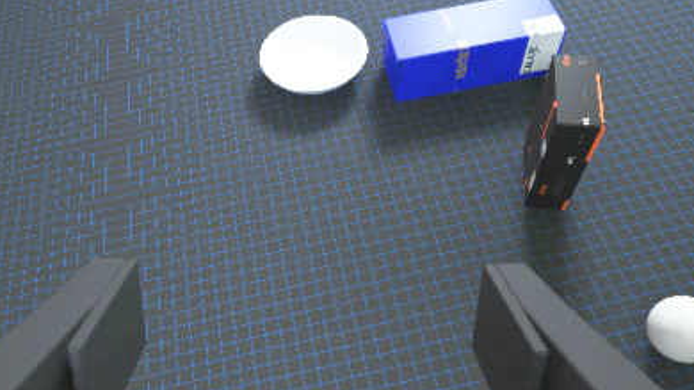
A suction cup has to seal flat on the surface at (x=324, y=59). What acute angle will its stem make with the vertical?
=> 1 deg
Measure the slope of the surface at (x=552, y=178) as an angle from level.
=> 90 deg
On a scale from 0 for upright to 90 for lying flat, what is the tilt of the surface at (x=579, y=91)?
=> 90 deg
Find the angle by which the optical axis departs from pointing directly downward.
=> 34 deg
